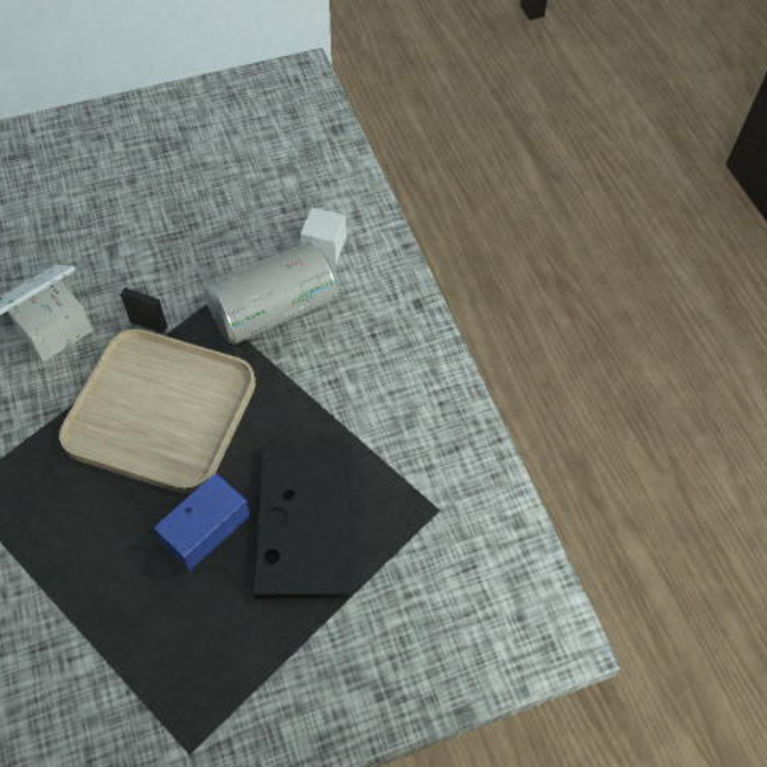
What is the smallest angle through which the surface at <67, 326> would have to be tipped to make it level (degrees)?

approx. 89 degrees

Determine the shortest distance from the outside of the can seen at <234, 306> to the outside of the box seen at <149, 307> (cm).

approx. 4.4 cm

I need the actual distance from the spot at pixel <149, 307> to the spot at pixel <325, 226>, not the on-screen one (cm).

approx. 20.4 cm

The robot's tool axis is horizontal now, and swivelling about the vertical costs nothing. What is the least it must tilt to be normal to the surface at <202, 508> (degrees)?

approx. 90 degrees

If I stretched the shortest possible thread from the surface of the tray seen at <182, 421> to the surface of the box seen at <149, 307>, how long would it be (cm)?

approx. 0.8 cm

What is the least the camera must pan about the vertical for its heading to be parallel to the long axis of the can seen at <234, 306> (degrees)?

approx. 59 degrees

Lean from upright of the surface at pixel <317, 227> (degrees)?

approx. 89 degrees

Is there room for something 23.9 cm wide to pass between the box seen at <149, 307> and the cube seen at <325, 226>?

no

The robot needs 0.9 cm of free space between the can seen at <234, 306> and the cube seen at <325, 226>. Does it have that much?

yes

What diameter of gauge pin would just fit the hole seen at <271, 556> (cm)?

approx. 1.4 cm

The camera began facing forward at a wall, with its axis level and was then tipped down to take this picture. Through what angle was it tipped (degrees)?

approx. 59 degrees

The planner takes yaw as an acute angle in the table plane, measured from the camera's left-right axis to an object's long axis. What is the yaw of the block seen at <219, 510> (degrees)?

approx. 47 degrees

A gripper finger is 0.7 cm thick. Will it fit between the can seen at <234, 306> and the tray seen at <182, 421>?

yes

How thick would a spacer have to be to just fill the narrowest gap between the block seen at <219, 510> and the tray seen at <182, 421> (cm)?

approx. 1.1 cm

